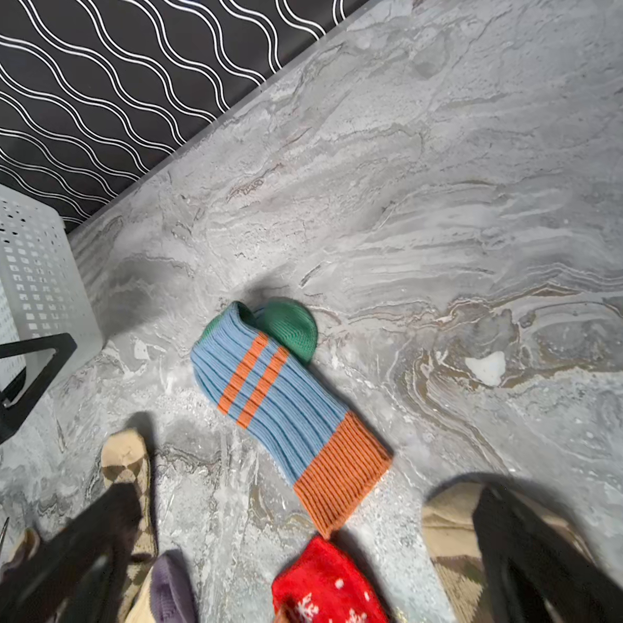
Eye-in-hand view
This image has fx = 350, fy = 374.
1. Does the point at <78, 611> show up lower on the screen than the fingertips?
Yes.
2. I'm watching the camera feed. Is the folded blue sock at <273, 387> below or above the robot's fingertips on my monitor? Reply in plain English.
In the photo, the folded blue sock at <273, 387> is above the robot's fingertips.
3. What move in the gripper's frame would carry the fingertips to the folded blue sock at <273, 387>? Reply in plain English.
It's 1.2 in left, 3.2 in down and 5.8 in forward.
